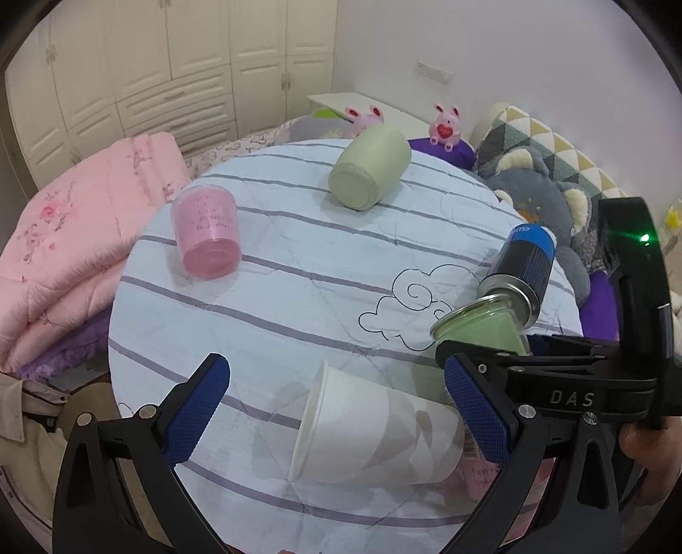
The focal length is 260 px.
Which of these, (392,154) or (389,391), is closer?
(389,391)

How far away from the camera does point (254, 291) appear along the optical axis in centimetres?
21.9

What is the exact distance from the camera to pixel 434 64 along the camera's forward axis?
0.935m

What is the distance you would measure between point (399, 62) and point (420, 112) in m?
0.349

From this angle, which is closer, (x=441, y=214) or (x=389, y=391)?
(x=389, y=391)

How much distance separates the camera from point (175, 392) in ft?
0.243

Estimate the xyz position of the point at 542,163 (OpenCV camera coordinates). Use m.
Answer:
(0.663, -0.373, 0.581)

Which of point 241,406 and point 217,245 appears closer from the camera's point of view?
point 241,406

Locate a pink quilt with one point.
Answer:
(73, 239)

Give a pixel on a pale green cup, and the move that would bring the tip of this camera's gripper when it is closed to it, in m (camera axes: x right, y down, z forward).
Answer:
(371, 171), offset (0.038, -0.148, 0.125)

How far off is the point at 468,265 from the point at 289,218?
20.0 cm

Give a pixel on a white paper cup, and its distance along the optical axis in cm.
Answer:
(375, 435), 10.2 cm

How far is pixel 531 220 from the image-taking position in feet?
1.995

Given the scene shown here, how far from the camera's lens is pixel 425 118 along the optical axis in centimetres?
118.8

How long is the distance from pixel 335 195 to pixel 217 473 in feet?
0.947

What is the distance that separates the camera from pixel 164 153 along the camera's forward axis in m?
0.843

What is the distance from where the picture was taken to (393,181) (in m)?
0.290

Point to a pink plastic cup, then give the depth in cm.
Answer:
[209, 235], 19.2 cm

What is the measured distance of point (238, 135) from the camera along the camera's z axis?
1.601 metres

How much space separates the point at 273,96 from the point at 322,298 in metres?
1.911

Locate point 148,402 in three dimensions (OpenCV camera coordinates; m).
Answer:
(-0.144, 0.094, 0.148)
